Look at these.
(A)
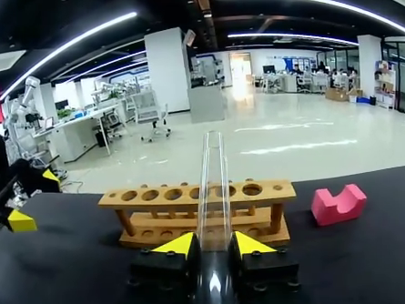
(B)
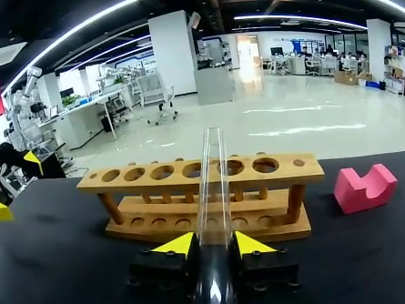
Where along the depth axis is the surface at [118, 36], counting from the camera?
~15.6 ft
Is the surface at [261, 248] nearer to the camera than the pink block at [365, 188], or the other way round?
the surface at [261, 248]
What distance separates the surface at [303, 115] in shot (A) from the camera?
~11.3 ft
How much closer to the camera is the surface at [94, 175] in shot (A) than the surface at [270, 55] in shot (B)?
9.9 ft
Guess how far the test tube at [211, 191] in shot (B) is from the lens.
~0.4 ft
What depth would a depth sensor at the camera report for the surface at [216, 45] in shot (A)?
~18.0 ft
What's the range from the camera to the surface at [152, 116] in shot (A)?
~10.5 ft
